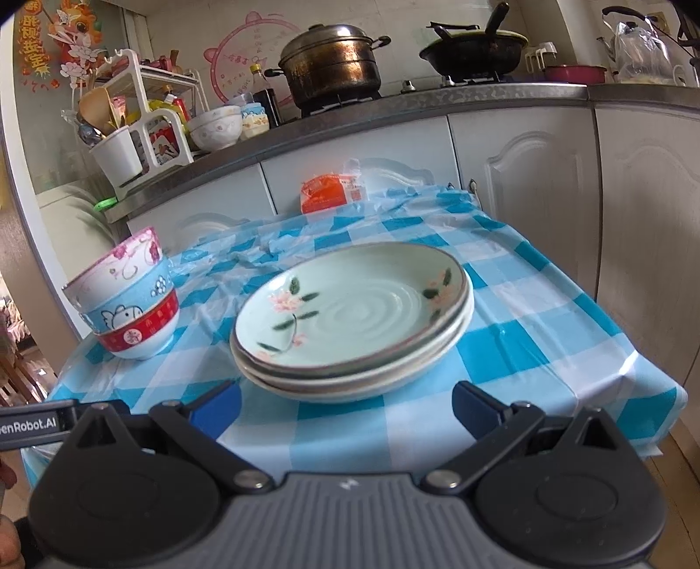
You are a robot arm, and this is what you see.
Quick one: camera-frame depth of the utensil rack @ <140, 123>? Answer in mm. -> 543 mm
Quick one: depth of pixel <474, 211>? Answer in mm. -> 446 mm
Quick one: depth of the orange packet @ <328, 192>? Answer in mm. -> 569 mm
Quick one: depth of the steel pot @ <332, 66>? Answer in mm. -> 639 mm
